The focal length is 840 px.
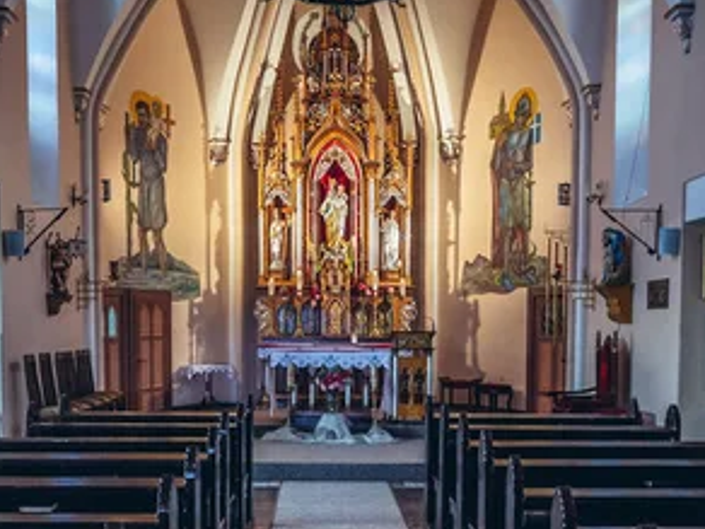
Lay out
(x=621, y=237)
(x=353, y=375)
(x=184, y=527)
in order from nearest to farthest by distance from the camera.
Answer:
(x=184, y=527)
(x=621, y=237)
(x=353, y=375)

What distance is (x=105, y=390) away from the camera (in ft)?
37.5

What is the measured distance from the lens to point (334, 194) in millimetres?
15225

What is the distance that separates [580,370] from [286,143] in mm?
6969

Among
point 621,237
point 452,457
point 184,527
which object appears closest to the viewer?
point 184,527

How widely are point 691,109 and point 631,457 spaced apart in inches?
172

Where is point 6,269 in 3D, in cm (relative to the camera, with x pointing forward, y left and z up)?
(830, 348, -5)

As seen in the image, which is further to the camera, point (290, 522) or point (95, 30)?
point (95, 30)

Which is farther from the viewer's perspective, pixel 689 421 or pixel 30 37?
pixel 30 37

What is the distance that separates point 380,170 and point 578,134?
4.63 metres

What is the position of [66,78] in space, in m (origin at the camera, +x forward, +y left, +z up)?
(10.55, 3.57, 2.30)

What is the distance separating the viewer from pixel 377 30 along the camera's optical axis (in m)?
16.0

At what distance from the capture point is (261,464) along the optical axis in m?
9.10

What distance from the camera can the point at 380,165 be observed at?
15.3m

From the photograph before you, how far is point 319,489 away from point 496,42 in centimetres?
901

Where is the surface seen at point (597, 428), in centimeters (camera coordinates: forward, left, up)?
(604, -176, -119)

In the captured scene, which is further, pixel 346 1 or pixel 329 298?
pixel 329 298

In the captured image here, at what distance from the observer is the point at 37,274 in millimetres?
9328

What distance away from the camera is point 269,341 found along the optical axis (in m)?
13.7

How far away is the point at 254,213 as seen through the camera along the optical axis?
15.7 meters

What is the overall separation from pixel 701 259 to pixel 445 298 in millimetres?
7177

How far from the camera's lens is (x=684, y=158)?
8296mm

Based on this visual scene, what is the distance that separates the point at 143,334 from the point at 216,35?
535cm
